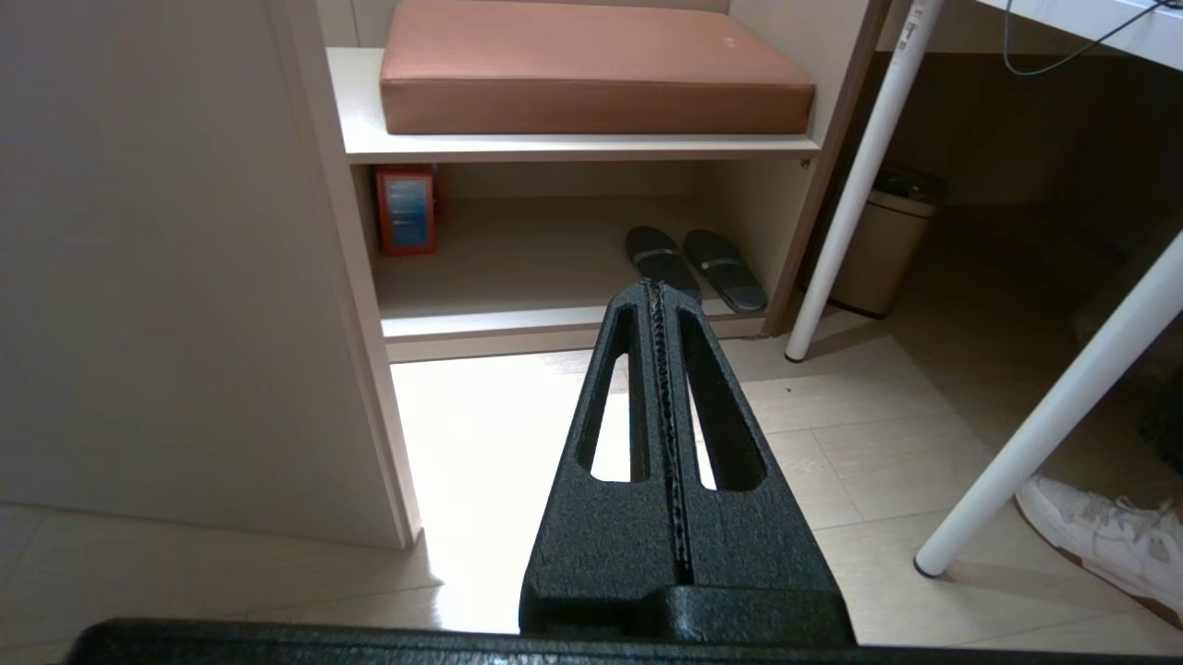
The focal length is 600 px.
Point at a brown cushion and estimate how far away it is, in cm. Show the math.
Position in the image: (515, 67)
Opposite edges: (383, 66), (798, 66)
Apparent span = 798 - 383 = 415 px
Real span ≈ 69.1 cm
Depth = focal length * real span / apparent span = 600 * 69.1 / 415 = 99.9 cm
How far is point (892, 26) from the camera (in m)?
0.893
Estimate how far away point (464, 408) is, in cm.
107.1
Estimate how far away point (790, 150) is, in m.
1.007
